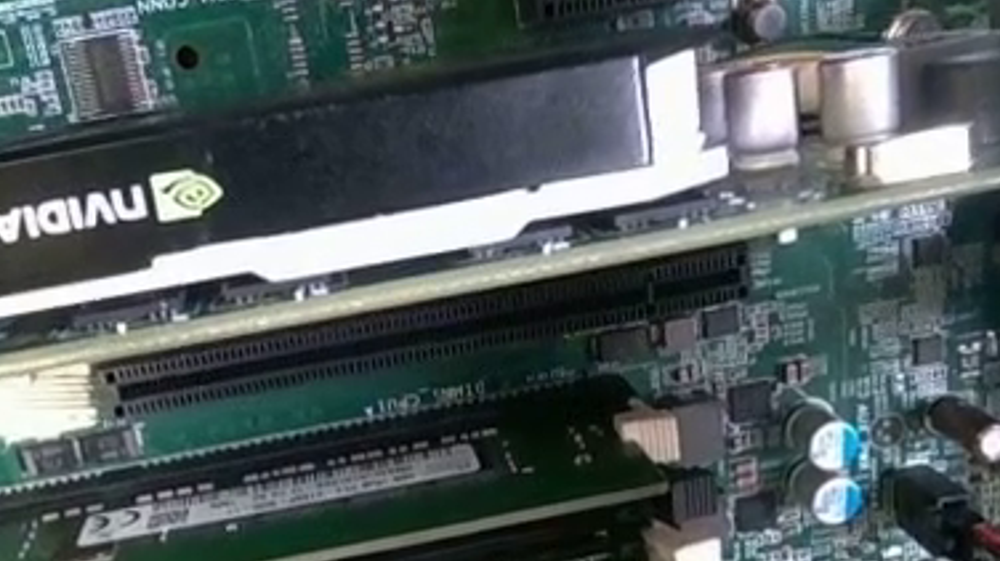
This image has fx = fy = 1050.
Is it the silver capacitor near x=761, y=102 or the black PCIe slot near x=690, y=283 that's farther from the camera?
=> black PCIe slot
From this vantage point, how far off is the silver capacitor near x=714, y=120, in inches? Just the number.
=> 3.1
